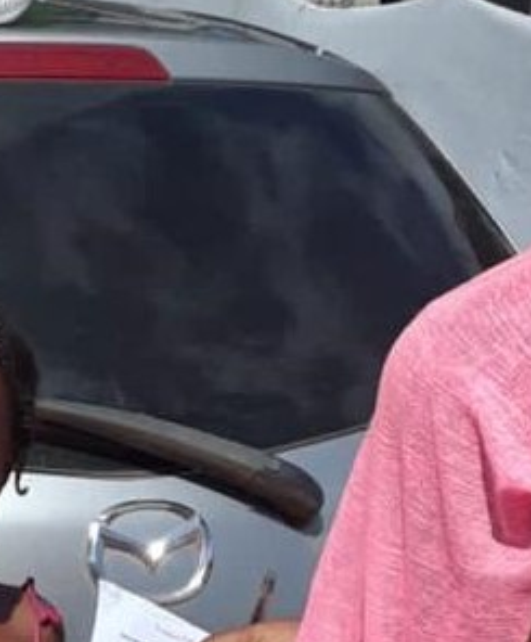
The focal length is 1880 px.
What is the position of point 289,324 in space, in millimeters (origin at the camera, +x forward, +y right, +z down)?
(2666, 33, 4)

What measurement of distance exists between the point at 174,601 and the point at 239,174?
0.78m

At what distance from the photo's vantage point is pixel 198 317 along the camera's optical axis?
2.61 meters

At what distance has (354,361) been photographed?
2654mm

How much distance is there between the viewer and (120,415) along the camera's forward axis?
2396 mm

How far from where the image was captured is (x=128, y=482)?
7.70ft

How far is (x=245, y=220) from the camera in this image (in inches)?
109

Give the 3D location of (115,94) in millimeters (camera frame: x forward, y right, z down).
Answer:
(2784, -222, -337)

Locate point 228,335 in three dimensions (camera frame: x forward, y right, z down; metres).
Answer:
(2.61, -0.05, 0.02)

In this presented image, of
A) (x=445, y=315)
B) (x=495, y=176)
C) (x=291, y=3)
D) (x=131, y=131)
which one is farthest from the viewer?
(x=291, y=3)

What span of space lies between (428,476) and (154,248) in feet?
4.99

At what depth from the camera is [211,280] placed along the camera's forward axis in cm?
266

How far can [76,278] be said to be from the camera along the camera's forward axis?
2608 mm

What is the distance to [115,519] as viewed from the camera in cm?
229

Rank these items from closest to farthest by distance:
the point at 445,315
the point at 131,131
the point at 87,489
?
the point at 445,315 → the point at 87,489 → the point at 131,131

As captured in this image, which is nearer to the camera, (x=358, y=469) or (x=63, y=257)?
(x=358, y=469)

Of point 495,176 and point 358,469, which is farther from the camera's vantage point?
point 495,176

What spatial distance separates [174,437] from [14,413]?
1.01 feet

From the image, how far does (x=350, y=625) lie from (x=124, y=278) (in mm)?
1348

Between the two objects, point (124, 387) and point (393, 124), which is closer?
point (124, 387)

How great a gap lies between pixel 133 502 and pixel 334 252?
63 cm

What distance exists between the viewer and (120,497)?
91.6 inches

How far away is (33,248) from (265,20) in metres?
5.11
